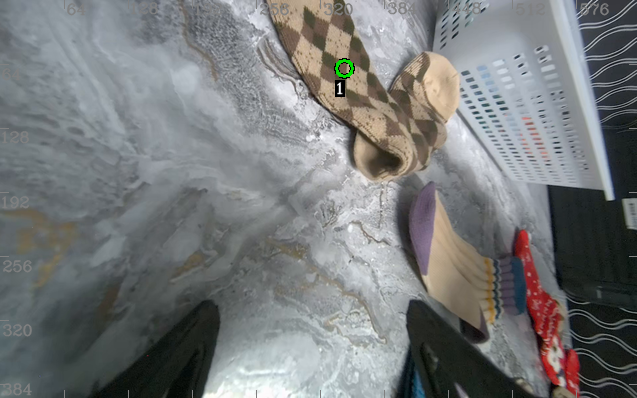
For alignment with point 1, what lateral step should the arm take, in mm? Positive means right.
22

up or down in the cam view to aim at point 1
up

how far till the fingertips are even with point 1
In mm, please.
122

